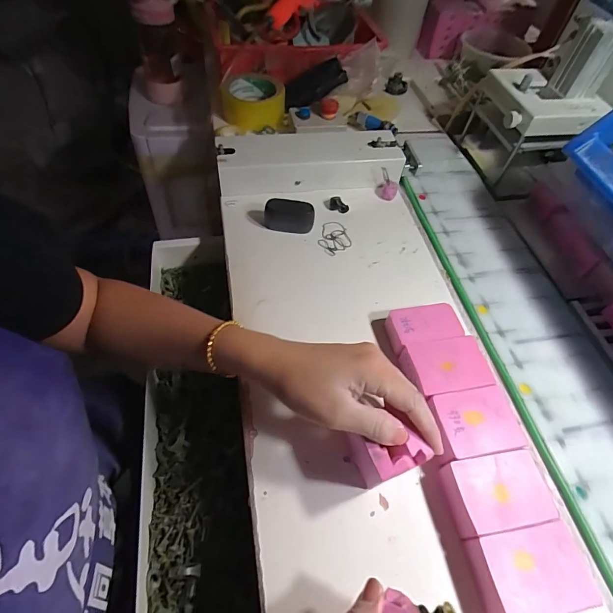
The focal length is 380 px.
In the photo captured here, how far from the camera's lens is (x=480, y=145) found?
24.71 inches

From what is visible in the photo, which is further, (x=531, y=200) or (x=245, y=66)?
(x=245, y=66)

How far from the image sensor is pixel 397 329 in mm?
386

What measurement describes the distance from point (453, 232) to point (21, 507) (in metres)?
0.496

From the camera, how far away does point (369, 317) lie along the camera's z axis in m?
0.424

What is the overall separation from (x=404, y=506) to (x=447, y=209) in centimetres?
37.6

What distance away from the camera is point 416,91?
76.1cm

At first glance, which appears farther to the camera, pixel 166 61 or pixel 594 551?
pixel 166 61

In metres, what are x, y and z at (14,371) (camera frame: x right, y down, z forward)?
(-0.177, 0.040, 0.233)

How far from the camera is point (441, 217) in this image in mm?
514

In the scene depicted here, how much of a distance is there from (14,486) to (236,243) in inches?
12.88

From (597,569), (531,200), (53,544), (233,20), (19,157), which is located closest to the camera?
(53,544)

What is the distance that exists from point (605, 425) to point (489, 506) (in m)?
0.165

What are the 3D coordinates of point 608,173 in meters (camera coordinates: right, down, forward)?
(0.293, -0.129, 0.371)

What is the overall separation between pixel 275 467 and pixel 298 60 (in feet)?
2.037

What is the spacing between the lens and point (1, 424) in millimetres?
217

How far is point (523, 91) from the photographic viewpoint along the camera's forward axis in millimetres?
505

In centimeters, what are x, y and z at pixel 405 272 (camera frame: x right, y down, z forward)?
(12.0, -4.1, 46.5)

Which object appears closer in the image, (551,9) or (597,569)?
(597,569)

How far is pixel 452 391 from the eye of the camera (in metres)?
0.345

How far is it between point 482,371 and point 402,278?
146mm

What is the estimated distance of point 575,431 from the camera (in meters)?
0.356

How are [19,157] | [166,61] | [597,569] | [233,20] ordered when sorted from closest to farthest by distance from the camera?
[597,569] → [233,20] → [166,61] → [19,157]
